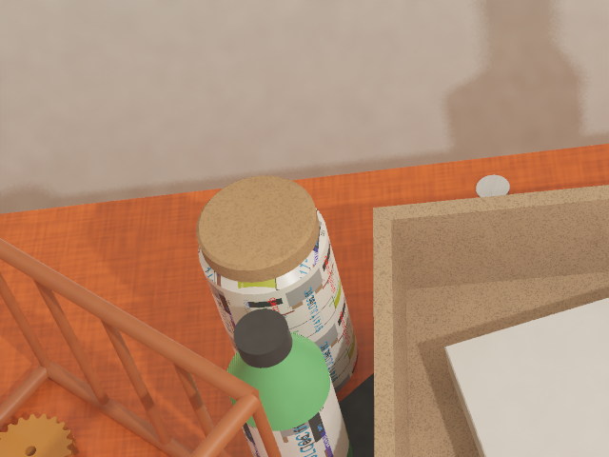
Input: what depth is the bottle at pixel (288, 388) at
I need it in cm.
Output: 77.9 cm
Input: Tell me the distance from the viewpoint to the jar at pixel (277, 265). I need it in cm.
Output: 79.0 cm
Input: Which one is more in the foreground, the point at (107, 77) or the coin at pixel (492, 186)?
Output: the coin at pixel (492, 186)
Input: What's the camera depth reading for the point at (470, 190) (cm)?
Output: 98.4 cm
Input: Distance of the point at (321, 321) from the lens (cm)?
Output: 83.9 cm
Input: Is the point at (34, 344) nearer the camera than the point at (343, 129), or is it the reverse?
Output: the point at (34, 344)
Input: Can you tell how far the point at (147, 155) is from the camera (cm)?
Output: 137.9 cm
